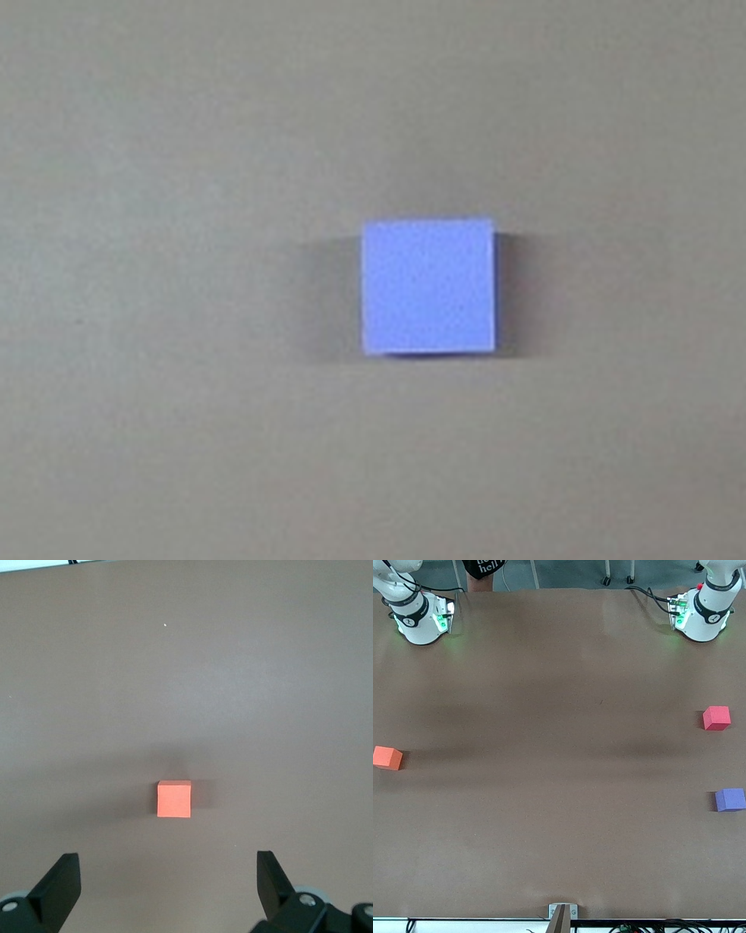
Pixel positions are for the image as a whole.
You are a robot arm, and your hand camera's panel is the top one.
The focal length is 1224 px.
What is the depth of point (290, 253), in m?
0.62
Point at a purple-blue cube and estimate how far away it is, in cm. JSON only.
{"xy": [432, 284], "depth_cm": 56.0}
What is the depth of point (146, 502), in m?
0.63
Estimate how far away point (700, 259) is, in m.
0.62
